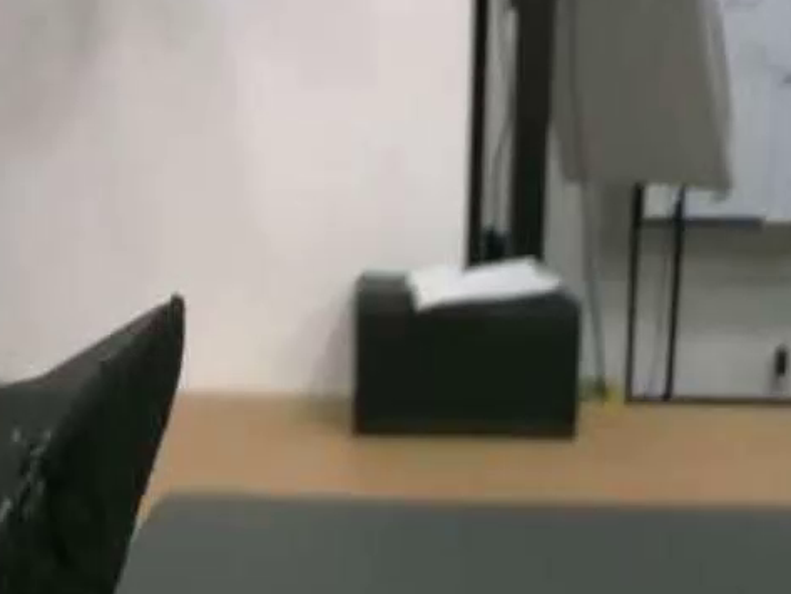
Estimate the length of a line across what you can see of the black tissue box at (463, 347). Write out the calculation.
True size ~ 20.4 cm
Endpoints: (354, 346), (581, 350)
Size in the image = sqrt((581 - 354)**2 + (350 - 346)**2) = 227 px
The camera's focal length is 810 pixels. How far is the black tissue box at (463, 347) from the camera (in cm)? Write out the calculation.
Depth = focal length * true size / size in the image = 810 * 20.4 / 227 = 72.8 cm
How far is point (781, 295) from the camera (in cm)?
312.3
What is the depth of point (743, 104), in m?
2.871
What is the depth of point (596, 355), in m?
3.130
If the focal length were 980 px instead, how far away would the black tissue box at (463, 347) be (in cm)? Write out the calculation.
Depth = focal length * true size / size in the image = 980 * 20.4 / 227 = 88.1 cm
